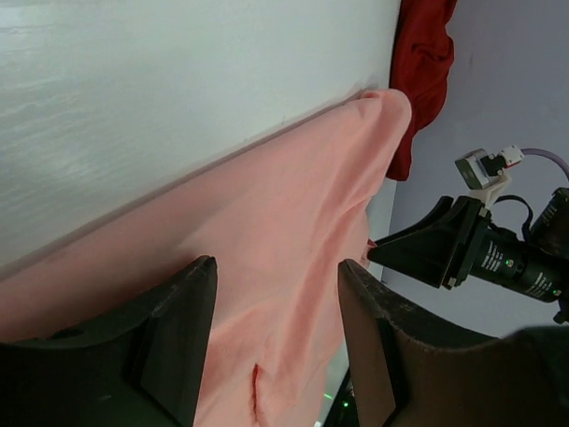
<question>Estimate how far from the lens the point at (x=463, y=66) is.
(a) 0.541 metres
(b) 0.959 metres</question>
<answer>(a)</answer>
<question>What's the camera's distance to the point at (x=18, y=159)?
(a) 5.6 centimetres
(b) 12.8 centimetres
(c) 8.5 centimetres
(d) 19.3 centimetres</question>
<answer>(c)</answer>
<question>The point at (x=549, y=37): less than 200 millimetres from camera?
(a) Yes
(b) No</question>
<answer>(b)</answer>
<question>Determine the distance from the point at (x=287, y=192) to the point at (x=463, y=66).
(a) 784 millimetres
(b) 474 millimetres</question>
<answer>(b)</answer>
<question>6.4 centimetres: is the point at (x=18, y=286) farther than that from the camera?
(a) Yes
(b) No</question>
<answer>(a)</answer>
